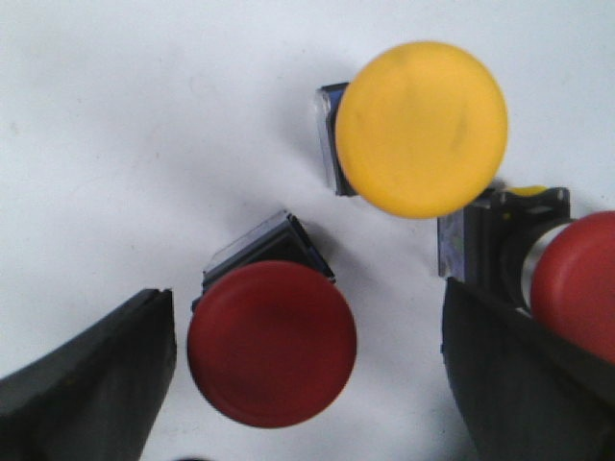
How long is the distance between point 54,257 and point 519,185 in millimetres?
176

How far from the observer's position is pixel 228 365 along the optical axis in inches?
4.13

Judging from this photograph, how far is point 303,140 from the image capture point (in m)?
0.174

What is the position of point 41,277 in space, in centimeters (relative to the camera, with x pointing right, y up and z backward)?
(-9.6, -2.5, -17.2)

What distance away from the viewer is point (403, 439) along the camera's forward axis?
0.643ft

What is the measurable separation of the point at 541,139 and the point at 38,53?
0.605 feet

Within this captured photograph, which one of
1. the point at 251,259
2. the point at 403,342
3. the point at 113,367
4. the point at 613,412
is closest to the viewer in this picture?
the point at 613,412

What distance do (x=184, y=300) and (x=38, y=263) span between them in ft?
0.174

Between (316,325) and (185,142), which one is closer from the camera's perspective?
(316,325)

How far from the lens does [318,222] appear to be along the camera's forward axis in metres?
0.180

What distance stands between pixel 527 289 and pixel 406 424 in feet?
0.336

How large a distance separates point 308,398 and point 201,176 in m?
0.093

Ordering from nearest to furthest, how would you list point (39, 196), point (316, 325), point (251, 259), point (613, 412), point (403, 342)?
point (613, 412)
point (316, 325)
point (251, 259)
point (39, 196)
point (403, 342)

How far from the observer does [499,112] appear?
0.341ft

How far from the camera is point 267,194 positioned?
0.578ft

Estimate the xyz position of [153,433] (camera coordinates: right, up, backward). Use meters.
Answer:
(-0.060, -0.087, -0.185)

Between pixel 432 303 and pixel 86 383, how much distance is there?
0.143m

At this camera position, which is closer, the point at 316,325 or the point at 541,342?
the point at 541,342

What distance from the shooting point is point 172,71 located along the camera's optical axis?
0.545 feet

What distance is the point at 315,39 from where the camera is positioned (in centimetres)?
16.9

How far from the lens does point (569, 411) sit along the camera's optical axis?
70 millimetres

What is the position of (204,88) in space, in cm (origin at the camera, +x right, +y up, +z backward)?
(-3.7, 4.3, -16.8)

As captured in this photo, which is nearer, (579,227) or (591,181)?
(579,227)
